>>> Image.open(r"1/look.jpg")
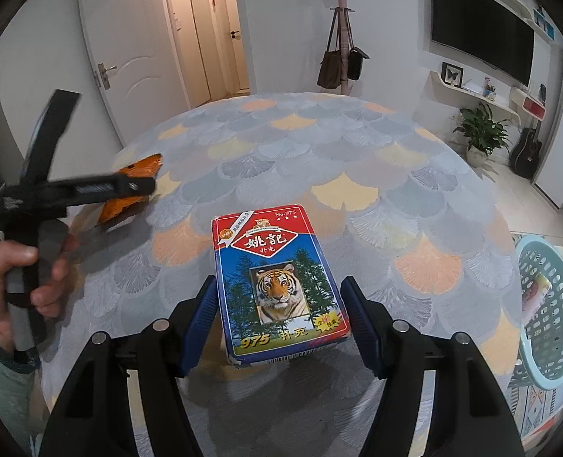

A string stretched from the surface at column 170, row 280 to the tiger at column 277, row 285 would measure nine centimetres.
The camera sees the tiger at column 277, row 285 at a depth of ten centimetres.
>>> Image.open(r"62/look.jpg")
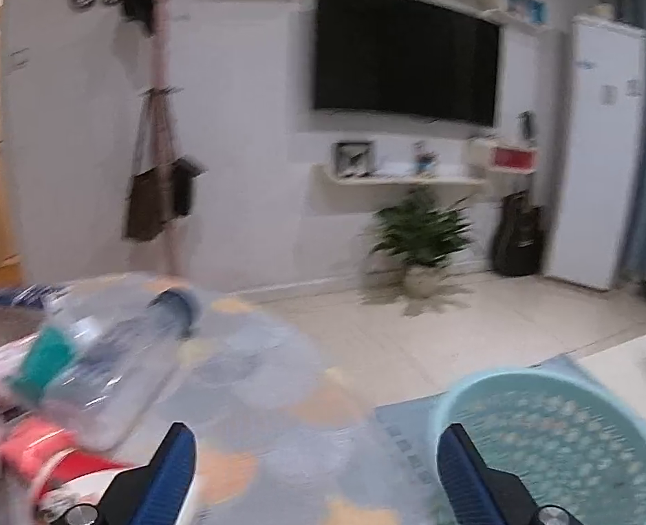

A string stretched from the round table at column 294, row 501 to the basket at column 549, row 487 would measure forty-two centimetres.
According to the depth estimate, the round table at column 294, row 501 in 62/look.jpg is twenty centimetres from the camera.
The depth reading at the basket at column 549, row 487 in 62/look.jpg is forty-four centimetres.
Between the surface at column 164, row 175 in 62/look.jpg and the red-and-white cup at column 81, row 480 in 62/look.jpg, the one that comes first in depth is the red-and-white cup at column 81, row 480 in 62/look.jpg.
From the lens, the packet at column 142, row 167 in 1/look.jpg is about twenty-three centimetres away.
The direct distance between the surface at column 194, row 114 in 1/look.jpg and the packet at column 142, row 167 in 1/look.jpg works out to eighteen centimetres.
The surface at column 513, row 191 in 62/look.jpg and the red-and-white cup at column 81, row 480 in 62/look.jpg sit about two hundred sixty-four centimetres from each other.
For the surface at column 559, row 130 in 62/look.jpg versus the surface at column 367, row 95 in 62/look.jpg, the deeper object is the surface at column 559, row 130 in 62/look.jpg.
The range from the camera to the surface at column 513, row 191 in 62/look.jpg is two hundred forty centimetres.
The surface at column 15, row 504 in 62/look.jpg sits seventeen centimetres from the camera.
